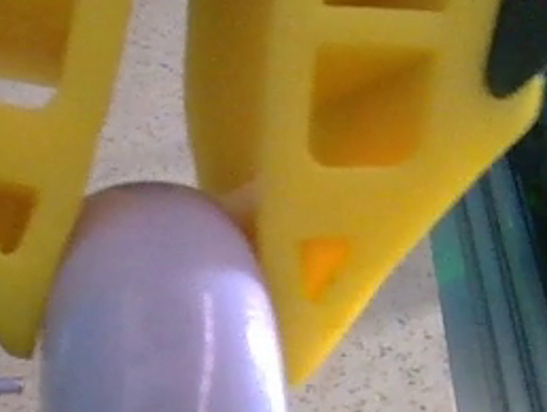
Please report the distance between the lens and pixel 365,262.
7.7 cm.

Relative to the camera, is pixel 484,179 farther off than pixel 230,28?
Yes.

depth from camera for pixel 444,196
7.7 cm.

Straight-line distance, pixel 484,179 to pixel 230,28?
42.5 cm.

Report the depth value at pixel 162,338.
6.5 cm.

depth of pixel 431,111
7.4 cm.

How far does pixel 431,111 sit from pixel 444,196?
0.8 cm.

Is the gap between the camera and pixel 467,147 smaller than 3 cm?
No.

